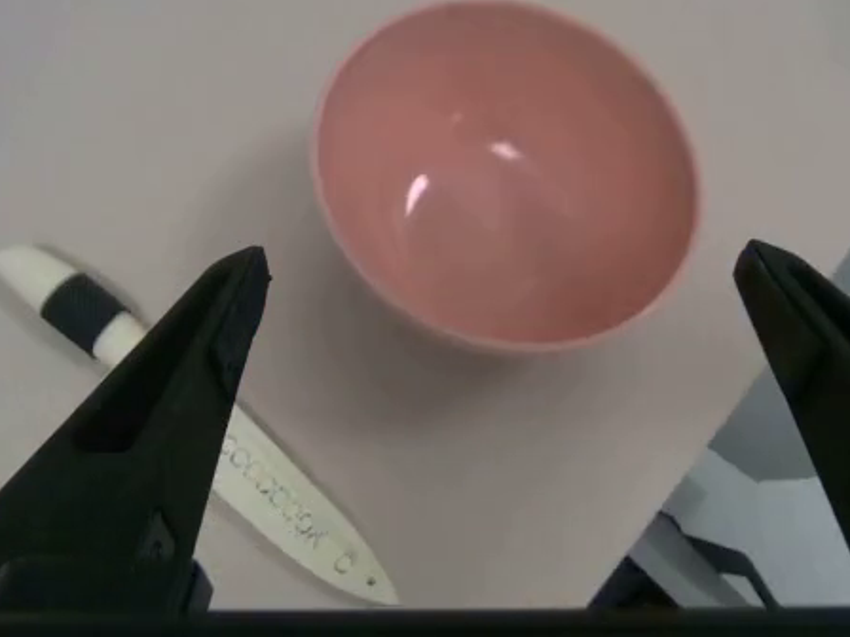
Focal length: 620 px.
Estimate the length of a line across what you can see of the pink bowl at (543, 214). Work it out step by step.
Real size ≈ 14.7 cm
Opposite edges: (368, 39), (640, 311)
Apparent size = √((640 − 368)² + (311 − 39)²) = 385 px
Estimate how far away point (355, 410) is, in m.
0.257
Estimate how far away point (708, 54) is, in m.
0.363
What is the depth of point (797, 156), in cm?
34.8
